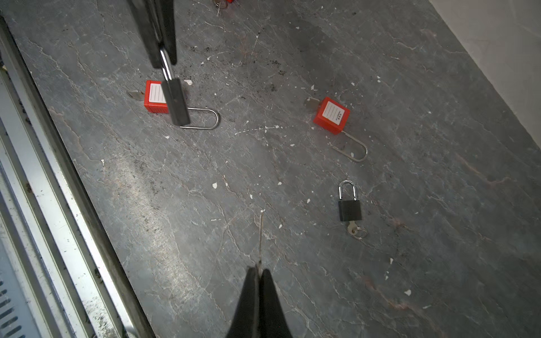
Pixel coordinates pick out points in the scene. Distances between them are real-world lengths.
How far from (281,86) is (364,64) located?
0.166 m

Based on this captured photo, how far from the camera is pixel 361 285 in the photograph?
11.02 inches

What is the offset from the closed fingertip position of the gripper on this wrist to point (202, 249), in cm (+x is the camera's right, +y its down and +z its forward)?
(-7.6, 5.3, 16.8)

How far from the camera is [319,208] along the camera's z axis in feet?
0.959

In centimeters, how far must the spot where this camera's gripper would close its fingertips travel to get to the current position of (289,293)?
21.0

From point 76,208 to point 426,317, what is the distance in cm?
51.9

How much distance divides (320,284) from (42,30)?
549 millimetres

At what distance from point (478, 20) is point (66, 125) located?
0.736 metres

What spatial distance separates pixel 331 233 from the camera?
28.7cm

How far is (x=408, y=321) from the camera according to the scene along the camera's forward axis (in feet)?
0.915

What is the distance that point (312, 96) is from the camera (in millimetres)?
324

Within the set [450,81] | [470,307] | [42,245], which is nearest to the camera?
[42,245]

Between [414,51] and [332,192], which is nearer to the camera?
[332,192]

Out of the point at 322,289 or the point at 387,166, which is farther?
the point at 387,166

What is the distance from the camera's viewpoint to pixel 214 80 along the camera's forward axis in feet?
1.010

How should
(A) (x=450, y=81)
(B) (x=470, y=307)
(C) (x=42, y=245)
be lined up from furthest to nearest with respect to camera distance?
(A) (x=450, y=81), (B) (x=470, y=307), (C) (x=42, y=245)

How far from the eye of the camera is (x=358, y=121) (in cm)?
32.7

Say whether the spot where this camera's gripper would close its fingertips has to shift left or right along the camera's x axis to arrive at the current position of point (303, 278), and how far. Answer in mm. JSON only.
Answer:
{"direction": "right", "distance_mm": 65}

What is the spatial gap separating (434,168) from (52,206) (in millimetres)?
582

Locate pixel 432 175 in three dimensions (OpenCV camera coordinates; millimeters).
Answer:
(298, 9, 326)

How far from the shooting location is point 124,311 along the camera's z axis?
0.785ft

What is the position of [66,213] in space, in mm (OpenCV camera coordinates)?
(-259, 56, 256)

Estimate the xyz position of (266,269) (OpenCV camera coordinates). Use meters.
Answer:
(0.004, 0.046, 0.093)

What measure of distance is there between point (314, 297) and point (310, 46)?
1.261 ft

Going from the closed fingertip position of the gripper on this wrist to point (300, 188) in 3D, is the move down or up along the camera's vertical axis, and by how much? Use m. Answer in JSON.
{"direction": "up", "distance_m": 0.022}

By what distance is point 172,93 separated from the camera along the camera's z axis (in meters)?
0.124

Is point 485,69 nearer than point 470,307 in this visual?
No
